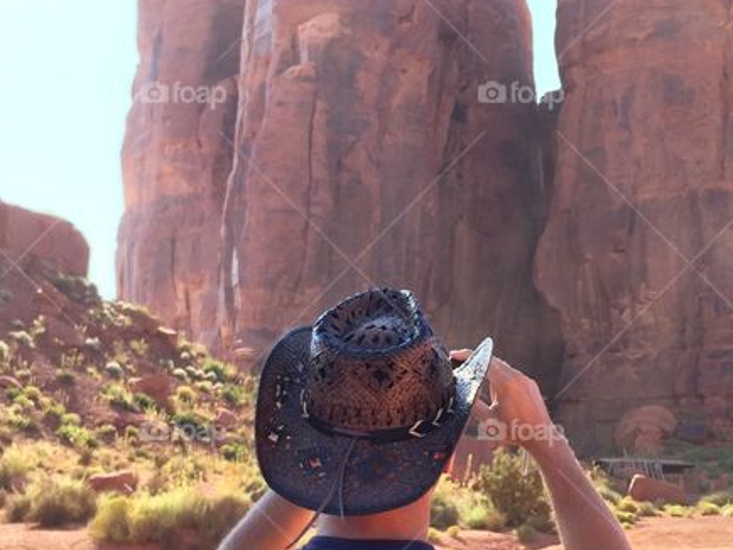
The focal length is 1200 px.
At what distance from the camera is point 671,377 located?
146 feet

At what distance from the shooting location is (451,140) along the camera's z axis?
2153 inches

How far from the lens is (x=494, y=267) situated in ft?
179

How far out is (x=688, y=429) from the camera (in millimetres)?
42131

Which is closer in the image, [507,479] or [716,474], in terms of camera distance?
[507,479]

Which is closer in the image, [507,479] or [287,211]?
[507,479]

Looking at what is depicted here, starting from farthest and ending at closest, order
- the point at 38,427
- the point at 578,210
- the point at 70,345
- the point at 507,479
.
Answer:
the point at 578,210, the point at 70,345, the point at 38,427, the point at 507,479

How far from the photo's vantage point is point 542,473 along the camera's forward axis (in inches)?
92.6

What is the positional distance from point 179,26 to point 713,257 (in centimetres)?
3967

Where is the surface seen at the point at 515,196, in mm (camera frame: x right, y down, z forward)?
(7036, -3696, 56080)

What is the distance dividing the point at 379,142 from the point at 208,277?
18.6 m

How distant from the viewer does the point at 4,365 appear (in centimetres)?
3444

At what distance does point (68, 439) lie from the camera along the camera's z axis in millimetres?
30714

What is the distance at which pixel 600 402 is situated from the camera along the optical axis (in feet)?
151

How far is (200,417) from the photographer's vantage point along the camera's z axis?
118ft

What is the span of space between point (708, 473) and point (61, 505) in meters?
21.2

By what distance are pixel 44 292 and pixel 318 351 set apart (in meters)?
39.1

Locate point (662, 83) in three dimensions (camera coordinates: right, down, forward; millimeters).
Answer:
(11928, -7715, 47198)

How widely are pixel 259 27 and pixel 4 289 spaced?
2292cm

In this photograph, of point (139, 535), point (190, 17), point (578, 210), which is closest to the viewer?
point (139, 535)

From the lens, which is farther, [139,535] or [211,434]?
[211,434]

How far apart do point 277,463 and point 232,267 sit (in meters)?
52.5

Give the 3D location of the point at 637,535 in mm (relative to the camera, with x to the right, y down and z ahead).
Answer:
(4976, 4781, 21996)
